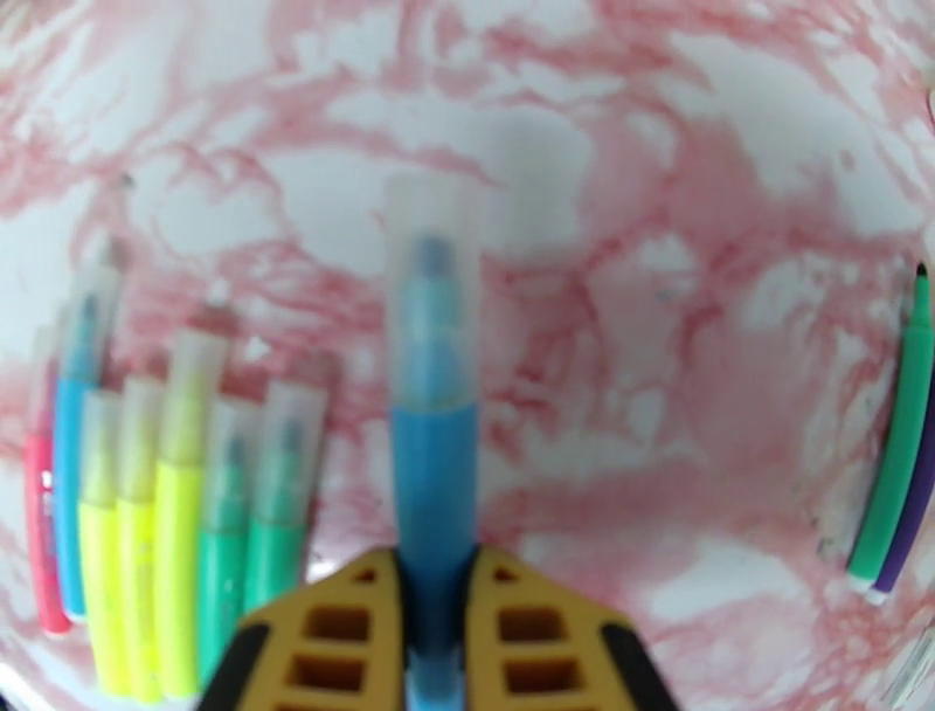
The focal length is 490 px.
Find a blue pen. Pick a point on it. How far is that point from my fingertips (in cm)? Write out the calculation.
Where the fingertips would meet: at (453, 579), depth ≈ 9.0 cm
Blue pen: at (445, 475), depth ≈ 7.6 cm
Ahead = object depth − fingertip depth = 7.6 − 9.0 = -1.4 cm
Right of the fingertips ≈ -0.2 cm
Down from the fingertips ≈ -2.7 cm
Distance = √(ahead² + right² + down²) = √((-1.4)² + (-0.2)² + (-2.7)²) = 3.0 cm
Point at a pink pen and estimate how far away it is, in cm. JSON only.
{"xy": [36, 453], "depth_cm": 11.5}
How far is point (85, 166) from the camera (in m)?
0.13
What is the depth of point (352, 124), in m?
0.12
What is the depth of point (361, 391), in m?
0.12
